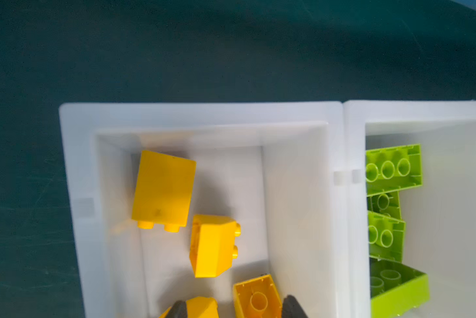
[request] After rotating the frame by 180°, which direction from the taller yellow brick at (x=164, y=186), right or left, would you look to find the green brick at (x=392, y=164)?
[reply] Left
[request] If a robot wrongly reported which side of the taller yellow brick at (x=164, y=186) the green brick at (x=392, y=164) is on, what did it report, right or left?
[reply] Left
